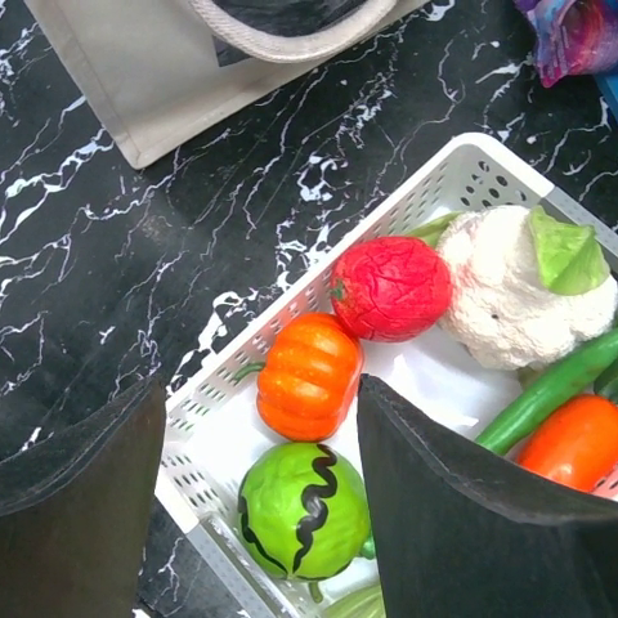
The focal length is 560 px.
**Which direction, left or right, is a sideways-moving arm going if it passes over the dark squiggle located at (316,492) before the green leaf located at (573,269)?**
Right.

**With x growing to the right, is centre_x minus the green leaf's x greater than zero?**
No.

